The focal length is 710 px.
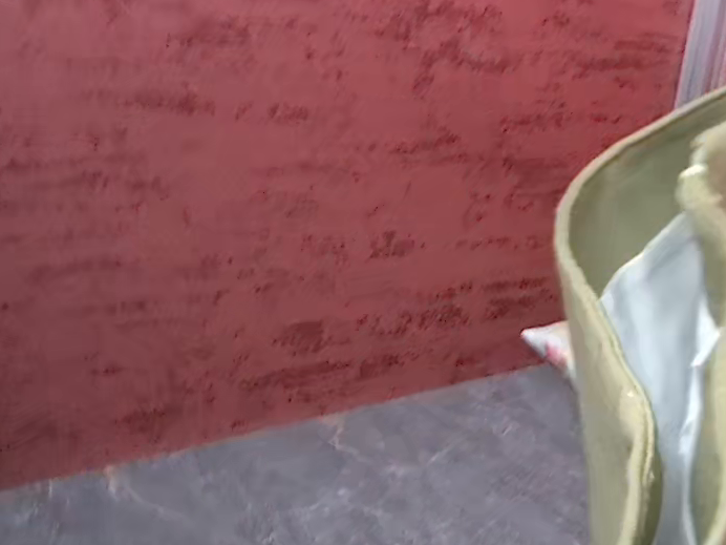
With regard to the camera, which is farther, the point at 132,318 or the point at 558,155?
the point at 558,155

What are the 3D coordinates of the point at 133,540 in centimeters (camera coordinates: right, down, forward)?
(-13.1, 15.6, 51.4)

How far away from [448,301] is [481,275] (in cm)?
4.1

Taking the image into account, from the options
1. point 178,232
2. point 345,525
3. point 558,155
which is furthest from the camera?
point 558,155

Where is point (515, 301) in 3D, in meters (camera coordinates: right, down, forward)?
(0.161, 0.029, 0.745)

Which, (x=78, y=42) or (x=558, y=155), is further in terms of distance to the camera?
(x=558, y=155)

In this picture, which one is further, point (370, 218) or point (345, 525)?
point (370, 218)

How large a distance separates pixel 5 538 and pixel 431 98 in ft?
1.319

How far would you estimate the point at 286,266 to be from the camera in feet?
2.093

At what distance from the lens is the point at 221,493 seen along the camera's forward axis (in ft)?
1.804

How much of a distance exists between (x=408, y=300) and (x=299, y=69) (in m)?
0.222

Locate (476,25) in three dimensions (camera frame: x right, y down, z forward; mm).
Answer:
(98, -198, 610)

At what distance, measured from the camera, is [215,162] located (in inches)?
23.04

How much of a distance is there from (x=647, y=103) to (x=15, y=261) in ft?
1.818

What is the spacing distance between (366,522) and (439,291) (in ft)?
0.813

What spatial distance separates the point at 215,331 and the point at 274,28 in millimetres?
228

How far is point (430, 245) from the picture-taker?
26.72 inches

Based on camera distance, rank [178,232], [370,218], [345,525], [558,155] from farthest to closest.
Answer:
[558,155]
[370,218]
[178,232]
[345,525]

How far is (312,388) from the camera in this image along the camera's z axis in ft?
2.277

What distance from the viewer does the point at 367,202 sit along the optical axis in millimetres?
639

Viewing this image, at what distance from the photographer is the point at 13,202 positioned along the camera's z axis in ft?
1.821

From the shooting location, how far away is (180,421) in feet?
2.159

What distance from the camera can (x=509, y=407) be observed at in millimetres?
632
